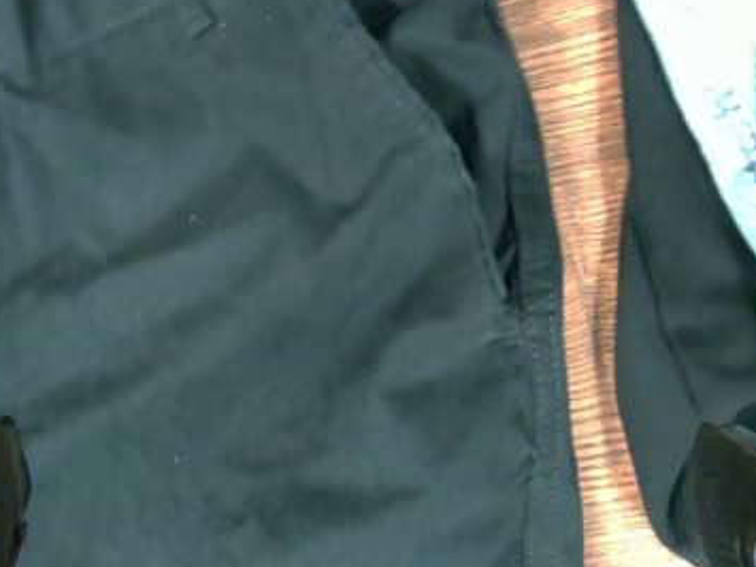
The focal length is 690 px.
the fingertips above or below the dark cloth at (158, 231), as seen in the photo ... below
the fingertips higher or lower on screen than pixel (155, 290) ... lower
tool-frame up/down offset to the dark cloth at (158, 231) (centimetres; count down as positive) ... 3.9
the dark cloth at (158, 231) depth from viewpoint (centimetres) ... 24.1
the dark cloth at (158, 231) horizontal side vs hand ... left
